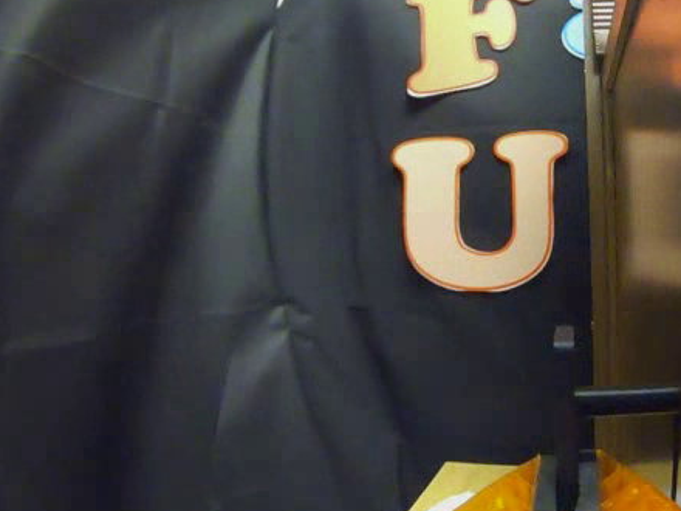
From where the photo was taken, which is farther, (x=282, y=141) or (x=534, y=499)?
(x=282, y=141)

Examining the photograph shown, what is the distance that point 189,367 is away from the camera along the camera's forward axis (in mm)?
832

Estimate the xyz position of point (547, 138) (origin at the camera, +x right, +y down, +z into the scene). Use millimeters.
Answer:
(350, -235, 785)

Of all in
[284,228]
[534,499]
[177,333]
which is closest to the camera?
[534,499]

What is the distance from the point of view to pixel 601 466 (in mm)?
106

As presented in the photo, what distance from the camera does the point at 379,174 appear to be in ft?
3.22

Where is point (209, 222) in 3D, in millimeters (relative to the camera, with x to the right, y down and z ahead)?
(-253, -65, 917)

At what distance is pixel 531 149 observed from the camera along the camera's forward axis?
0.80 meters

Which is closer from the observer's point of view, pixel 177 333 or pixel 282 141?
pixel 177 333

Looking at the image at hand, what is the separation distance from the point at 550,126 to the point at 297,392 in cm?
74.8

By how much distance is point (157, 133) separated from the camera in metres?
0.81

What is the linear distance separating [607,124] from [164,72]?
77.3cm

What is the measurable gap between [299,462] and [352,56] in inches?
37.58

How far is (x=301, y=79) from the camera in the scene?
106.8cm

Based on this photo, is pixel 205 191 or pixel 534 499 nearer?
pixel 534 499

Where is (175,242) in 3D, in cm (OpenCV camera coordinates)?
(-29.8, -2.1, 84.4)

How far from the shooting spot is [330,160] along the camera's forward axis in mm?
1039

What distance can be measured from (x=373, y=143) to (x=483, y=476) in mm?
744

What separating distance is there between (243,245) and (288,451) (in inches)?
17.64

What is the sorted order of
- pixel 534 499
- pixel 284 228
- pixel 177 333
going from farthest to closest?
pixel 284 228, pixel 177 333, pixel 534 499

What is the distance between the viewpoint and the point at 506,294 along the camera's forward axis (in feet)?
2.80

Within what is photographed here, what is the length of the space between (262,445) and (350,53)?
3.025 ft

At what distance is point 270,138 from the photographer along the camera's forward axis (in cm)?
104.7
